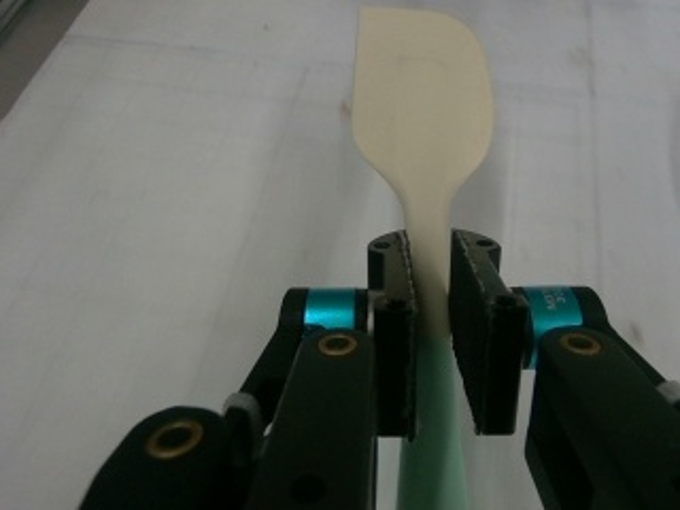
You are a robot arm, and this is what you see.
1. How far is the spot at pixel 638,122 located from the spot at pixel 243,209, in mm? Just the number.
159
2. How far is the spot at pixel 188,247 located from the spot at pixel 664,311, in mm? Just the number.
161
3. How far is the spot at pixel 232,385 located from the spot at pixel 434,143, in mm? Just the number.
92
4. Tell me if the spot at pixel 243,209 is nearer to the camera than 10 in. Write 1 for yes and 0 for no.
1
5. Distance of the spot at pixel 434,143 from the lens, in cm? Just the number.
11.5
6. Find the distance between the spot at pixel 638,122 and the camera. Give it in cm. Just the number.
17.5
